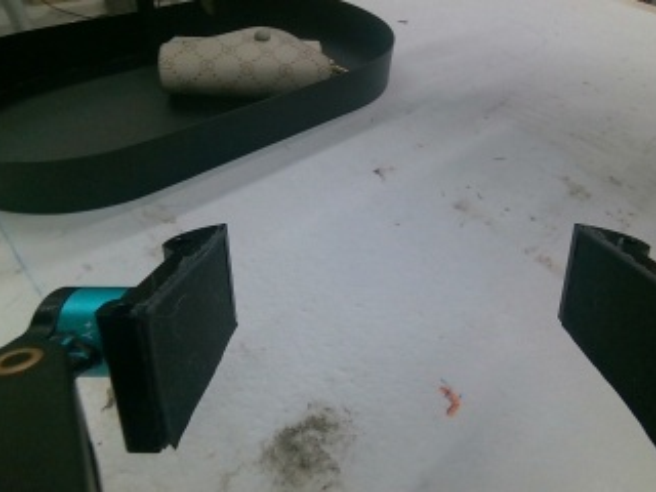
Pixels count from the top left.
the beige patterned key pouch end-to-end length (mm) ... 108
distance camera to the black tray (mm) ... 256
